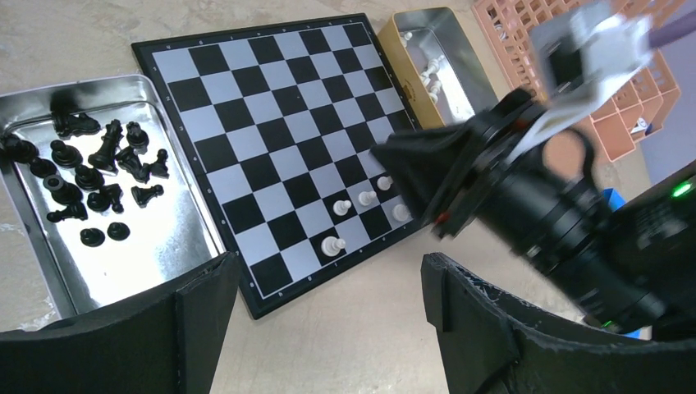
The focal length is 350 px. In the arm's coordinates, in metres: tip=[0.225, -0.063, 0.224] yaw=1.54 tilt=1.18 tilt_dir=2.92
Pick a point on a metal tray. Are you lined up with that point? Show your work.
Metal tray: at (95, 275)
Where the gripper would land if lowered vertically: (253, 287)
Gap right in the image ≈ -0.125 m
Gap up in the image ≈ 0.006 m
Image right, in the arm's axes = (cos(yaw), sin(yaw)) = (cos(1.54), sin(1.54)) = (0.031, 1.000)
Image up, in the arm's axes = (-sin(yaw), cos(yaw)) = (-1.000, 0.031)
Move = gap right × image right + gap up × image up = -0.125 × (0.031, 1.000) + 0.006 × (-1.000, 0.031) = (-0.010, -0.125) m
Target = tip + move = (0.225, -0.063) + (-0.010, -0.125) = (0.215, -0.188) m
Distance to move = √((-0.010)² + (-0.125)²) = 0.125 m
Lined up (within 0.02 m)? 0.125 ≥ 0.02, so no
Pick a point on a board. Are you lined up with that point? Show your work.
Board: at (281, 93)
Where the gripper would land if lowered vertically: (253, 287)
Gap right in the image ≈ 0.011 m
Gap up in the image ≈ 0.202 m
Image right, in the arm's axes = (cos(yaw), sin(yaw)) = (cos(1.54), sin(1.54)) = (0.031, 1.000)
Image up, in the arm's axes = (-sin(yaw), cos(yaw)) = (-1.000, 0.031)
Move = gap right × image right + gap up × image up = 0.011 × (0.031, 1.000) + 0.202 × (-1.000, 0.031) = (-0.202, 0.017) m
Target = tip + move = (0.225, -0.063) + (-0.202, 0.017) = (0.023, -0.046) m
Distance to move = √((-0.202)² + 0.017²) = 0.203 m
Lined up (within 0.02 m)? 0.203 ≥ 0.02, so no
